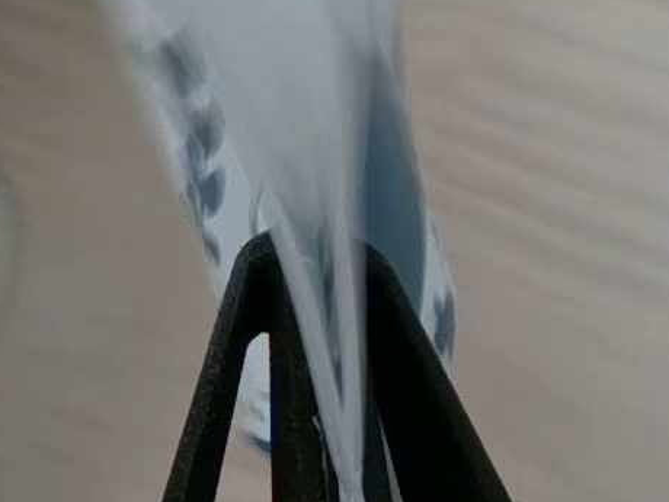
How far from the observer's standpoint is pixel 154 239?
0.291m

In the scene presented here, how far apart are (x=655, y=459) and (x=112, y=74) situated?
20.4cm

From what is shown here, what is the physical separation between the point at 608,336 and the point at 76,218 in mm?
171

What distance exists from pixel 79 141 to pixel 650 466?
0.202 m

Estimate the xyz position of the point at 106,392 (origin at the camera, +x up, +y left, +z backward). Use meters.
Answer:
(-0.044, 0.071, -0.285)

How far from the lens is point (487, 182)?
0.255 meters

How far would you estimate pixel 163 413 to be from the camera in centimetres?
27.4

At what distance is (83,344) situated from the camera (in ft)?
0.963

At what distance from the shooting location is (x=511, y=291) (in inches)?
9.58

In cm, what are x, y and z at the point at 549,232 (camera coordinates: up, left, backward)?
(0.4, -5.3, -24.6)

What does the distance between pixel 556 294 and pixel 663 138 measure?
47 mm

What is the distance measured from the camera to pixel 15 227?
0.317 metres

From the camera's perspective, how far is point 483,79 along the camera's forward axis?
26.5cm

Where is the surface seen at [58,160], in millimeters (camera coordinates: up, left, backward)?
(31, 95, -315)

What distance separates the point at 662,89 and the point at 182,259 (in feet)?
0.459

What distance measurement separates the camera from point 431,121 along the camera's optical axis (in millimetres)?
266

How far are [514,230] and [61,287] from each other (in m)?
0.147

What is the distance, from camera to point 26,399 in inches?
11.75
